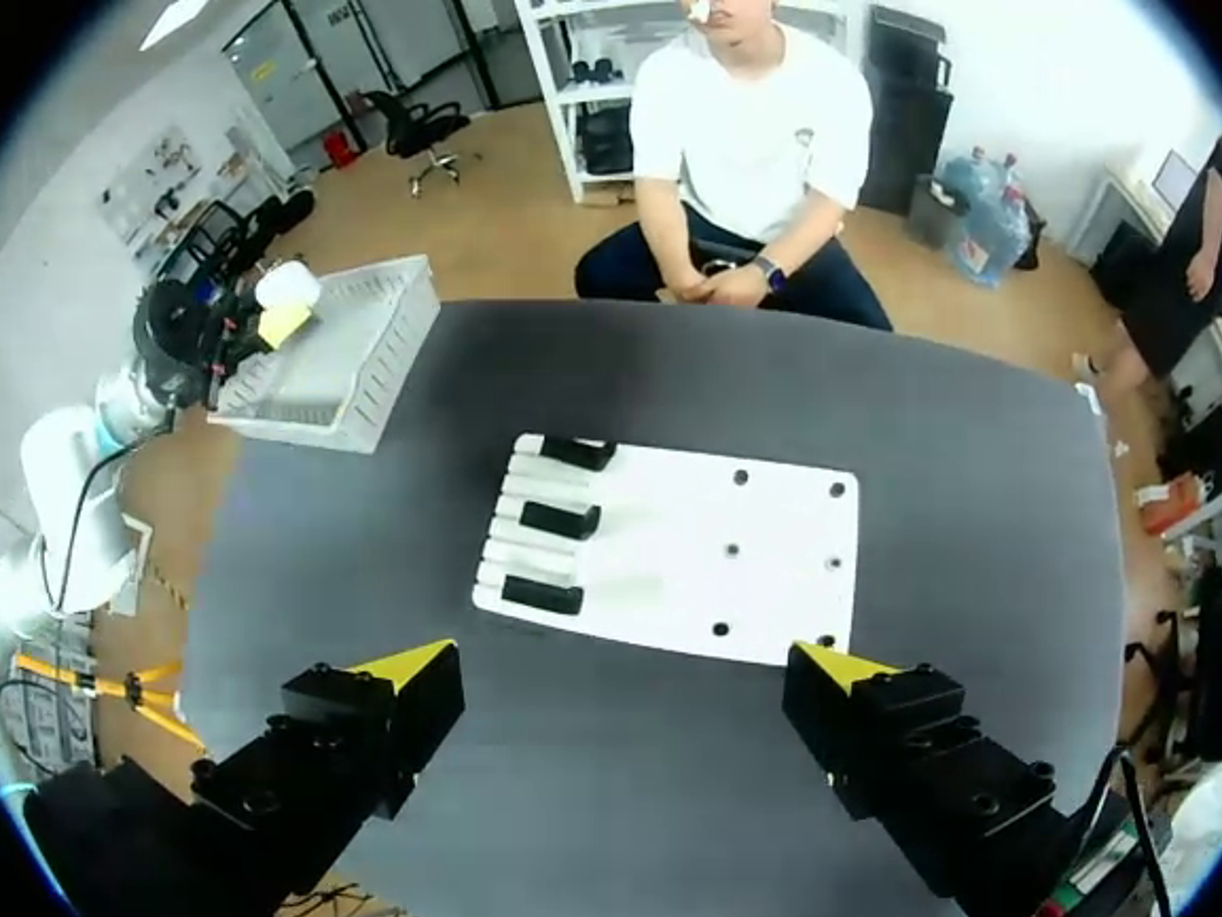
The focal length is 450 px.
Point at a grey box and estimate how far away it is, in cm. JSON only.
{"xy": [333, 348], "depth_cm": 51.8}
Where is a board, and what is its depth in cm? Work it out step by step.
Location: (685, 564)
Edge pixels: (656, 650), (681, 452)
Size in the image = √((681 − 656)² + (650 − 452)²) = 200 px
Actual size ≈ 15.9 cm
Distance from the camera = focal length × actual size / size in the image = 450 × 15.9 / 200 = 35.8 cm
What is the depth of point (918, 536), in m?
0.322
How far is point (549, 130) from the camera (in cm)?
222.2
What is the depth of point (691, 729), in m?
0.295
